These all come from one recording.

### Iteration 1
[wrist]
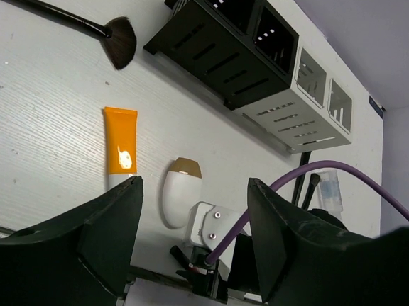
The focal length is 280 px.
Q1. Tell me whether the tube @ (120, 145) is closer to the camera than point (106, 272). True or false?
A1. False.


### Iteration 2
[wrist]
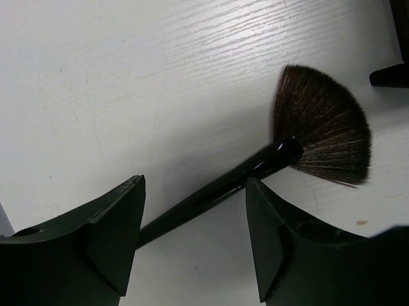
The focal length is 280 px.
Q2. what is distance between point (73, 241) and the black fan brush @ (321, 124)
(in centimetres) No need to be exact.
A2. 14

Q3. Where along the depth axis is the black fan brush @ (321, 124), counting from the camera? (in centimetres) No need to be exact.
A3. 16

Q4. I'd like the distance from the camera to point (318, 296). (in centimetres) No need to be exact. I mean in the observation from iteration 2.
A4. 6

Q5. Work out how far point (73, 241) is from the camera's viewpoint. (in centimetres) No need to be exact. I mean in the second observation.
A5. 7

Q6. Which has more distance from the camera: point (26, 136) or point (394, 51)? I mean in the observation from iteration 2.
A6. point (26, 136)

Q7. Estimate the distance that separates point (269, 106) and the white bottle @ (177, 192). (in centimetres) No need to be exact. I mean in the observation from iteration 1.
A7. 21

